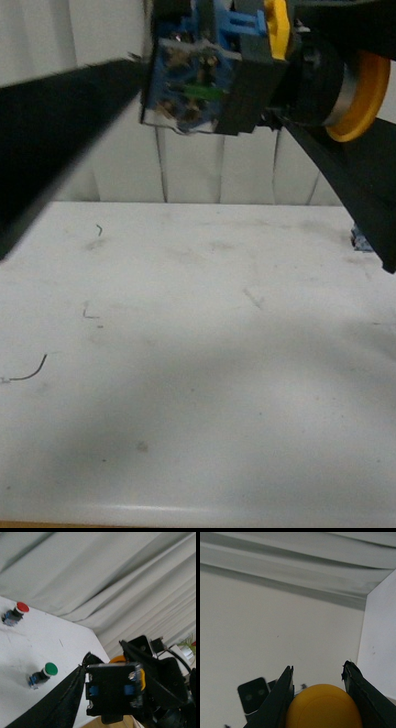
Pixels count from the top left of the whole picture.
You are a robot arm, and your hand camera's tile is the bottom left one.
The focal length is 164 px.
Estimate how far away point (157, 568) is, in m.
0.766
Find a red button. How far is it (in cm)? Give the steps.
Pixel: (15, 613)
Endpoints: (4, 624), (26, 605)
Apparent size = sqrt((26 - 4)^2 + (624 - 605)^2) = 29 px
Real size ≈ 8.4 cm
Depth = focal length * real size / apparent size = 164 * 8.4 / 29 = 47.5 cm
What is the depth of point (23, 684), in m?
0.401
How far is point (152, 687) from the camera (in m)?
0.151
